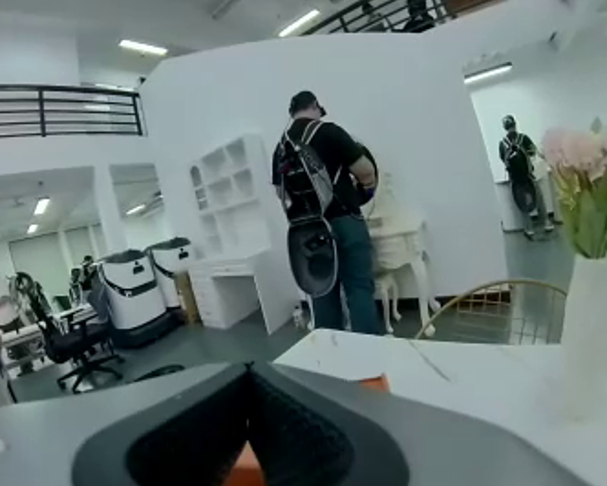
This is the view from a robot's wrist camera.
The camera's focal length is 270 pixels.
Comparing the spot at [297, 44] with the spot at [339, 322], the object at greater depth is the spot at [297, 44].
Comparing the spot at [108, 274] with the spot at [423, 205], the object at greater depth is the spot at [108, 274].
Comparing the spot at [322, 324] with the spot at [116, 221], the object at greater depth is the spot at [116, 221].
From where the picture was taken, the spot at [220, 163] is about 2.79 m away.
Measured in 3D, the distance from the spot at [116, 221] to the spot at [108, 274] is 1.06 m.
